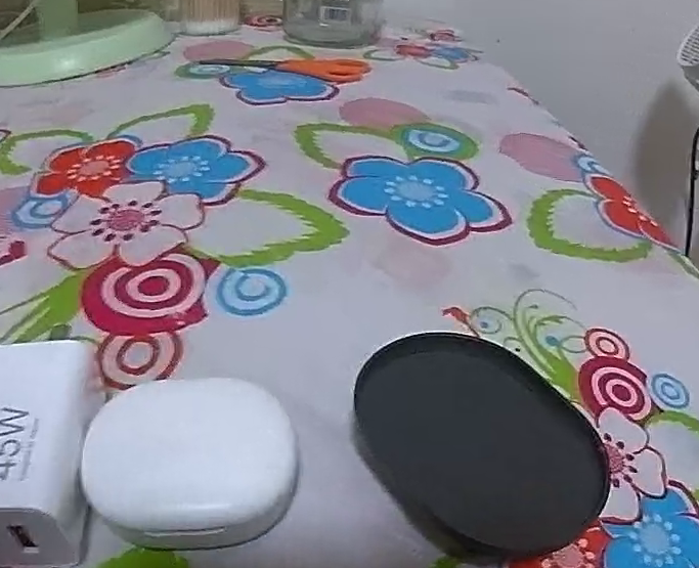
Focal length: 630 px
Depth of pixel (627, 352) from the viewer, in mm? 211 millimeters.
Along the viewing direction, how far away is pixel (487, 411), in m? 0.162 meters.
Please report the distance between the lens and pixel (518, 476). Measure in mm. 145 millimeters.
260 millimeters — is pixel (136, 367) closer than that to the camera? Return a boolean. True
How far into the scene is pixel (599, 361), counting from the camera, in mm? 206 millimeters.
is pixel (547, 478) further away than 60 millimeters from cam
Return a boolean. True
